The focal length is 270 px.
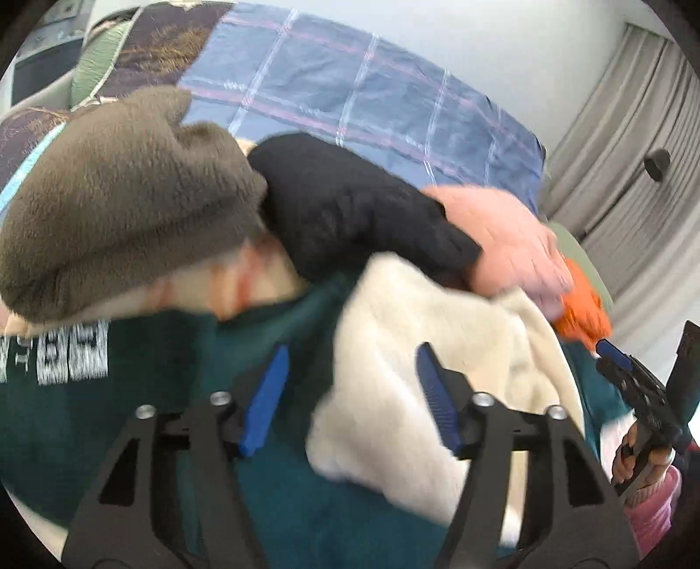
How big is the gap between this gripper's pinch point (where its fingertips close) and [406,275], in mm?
100

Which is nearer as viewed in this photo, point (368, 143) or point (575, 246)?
point (368, 143)

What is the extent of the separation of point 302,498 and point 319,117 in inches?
36.17

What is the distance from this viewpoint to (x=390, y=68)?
76.9cm

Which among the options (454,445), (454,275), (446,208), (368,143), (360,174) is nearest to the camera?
(454,445)

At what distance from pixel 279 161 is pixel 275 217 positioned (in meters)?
0.090

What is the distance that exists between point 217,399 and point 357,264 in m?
0.222

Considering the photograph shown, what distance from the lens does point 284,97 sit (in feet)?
2.338

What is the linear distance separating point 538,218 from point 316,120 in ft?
4.251

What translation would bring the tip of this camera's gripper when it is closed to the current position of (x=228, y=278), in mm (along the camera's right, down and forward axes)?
(-116, -32, 113)

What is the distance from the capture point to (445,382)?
3.27 inches

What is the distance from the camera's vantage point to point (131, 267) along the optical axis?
0.591 ft

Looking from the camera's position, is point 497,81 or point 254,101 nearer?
point 254,101

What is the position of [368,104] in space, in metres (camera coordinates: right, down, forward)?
(0.071, -0.591, 0.796)

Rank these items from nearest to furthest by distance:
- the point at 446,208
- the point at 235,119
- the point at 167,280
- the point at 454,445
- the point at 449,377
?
the point at 454,445 → the point at 449,377 → the point at 167,280 → the point at 446,208 → the point at 235,119

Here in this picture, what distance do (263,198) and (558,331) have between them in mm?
548

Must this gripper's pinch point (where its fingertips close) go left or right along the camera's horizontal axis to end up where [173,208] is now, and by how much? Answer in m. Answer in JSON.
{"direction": "left", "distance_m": 0.134}

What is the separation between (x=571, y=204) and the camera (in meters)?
1.103

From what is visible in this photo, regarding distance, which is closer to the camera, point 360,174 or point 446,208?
point 360,174

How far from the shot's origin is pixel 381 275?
20.3cm

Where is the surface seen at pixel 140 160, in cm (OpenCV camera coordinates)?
(-15.2, -8.4, 14.0)

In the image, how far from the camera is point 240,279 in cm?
24.7

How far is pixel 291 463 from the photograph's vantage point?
0.481 feet

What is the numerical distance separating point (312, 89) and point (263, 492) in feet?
3.192

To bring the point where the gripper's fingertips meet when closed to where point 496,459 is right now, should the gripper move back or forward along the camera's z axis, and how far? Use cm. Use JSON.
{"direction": "back", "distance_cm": 8.4}

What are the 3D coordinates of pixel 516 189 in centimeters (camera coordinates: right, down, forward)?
(79.5, -40.6, 103.9)

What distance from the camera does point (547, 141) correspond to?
116.1 centimetres
